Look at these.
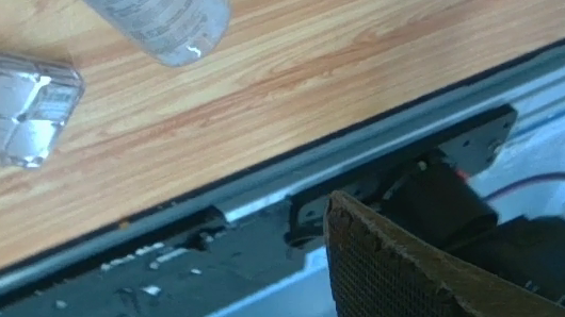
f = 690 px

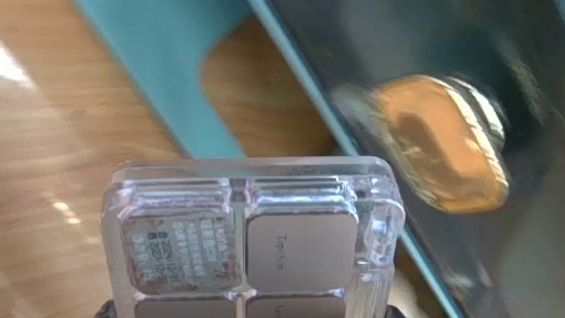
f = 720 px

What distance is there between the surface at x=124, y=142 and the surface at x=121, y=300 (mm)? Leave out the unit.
139

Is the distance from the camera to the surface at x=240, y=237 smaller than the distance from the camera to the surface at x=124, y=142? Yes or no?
Yes.

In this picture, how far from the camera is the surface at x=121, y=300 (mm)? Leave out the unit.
129

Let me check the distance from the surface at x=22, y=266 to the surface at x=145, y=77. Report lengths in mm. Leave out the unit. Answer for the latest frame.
82

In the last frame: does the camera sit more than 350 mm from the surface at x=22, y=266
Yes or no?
No.

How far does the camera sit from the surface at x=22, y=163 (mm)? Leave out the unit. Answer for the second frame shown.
235

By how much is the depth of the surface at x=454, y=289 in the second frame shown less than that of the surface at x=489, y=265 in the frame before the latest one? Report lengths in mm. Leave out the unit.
211

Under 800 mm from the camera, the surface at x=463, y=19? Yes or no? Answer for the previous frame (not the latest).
Yes.

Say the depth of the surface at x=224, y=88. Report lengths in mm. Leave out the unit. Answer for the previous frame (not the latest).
358

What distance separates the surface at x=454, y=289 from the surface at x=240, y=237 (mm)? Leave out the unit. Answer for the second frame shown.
133

